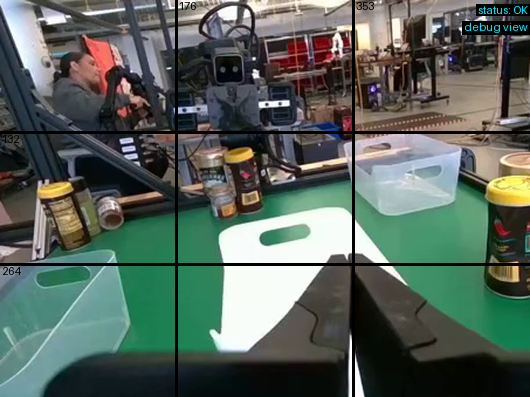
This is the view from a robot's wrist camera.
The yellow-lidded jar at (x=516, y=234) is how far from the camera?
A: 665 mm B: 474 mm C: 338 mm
C
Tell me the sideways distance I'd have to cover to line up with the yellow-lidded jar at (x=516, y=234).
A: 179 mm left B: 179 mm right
B
